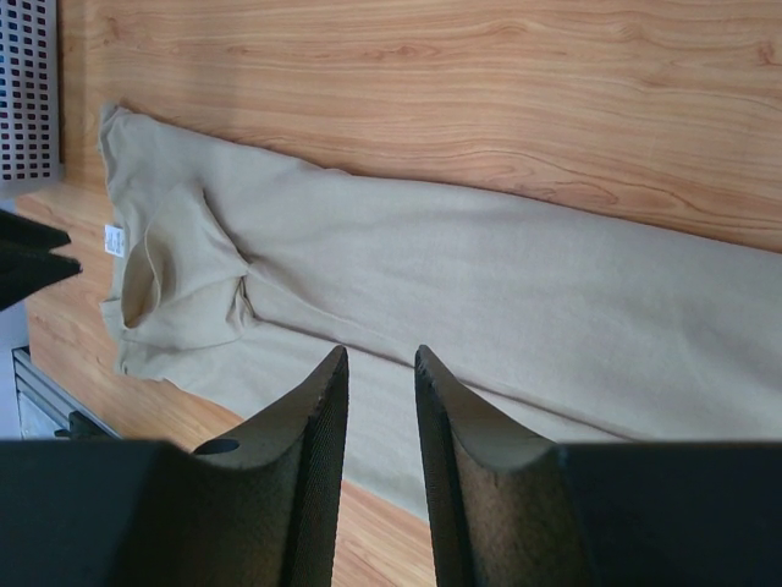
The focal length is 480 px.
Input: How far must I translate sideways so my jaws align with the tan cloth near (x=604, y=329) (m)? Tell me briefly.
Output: Looks like 0.112 meters to the right.
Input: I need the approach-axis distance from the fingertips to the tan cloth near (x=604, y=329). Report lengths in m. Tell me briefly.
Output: Around 0.060 meters to go.
